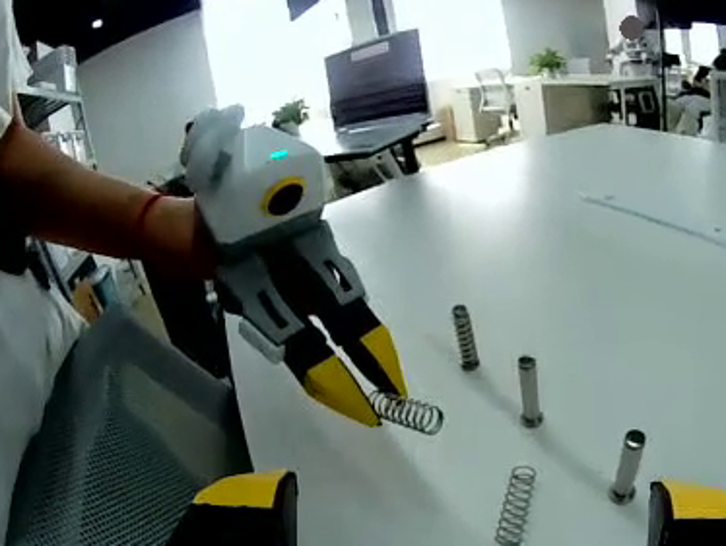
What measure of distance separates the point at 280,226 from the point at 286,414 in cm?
18.1

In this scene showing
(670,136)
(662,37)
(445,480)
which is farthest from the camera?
(662,37)

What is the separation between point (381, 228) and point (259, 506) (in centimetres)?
61.4

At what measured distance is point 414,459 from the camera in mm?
268

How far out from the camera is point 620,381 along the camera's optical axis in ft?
0.861

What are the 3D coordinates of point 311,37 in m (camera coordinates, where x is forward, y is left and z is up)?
(3.861, 0.672, 2.458)

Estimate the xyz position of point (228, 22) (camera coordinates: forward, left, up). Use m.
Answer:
(3.558, 1.549, 2.538)

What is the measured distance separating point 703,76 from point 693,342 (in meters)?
4.883

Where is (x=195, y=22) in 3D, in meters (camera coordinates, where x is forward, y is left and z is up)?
(3.453, 1.895, 2.525)

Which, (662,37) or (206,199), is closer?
(206,199)

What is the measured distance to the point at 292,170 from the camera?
0.222 metres

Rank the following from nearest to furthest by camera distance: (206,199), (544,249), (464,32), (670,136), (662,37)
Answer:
(206,199) → (544,249) → (670,136) → (662,37) → (464,32)

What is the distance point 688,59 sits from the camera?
3.630m

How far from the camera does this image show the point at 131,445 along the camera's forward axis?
9.85 inches

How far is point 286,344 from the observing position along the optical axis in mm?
229

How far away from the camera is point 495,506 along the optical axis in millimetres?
214

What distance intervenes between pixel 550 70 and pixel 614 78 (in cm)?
84.6

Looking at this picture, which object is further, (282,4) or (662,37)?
(282,4)

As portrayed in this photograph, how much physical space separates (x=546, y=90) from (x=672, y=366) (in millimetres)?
3890

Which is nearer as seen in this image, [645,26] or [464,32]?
[645,26]

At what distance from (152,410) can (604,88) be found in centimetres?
456.3

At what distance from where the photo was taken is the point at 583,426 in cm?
24.2

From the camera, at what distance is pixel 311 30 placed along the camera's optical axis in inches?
150.51
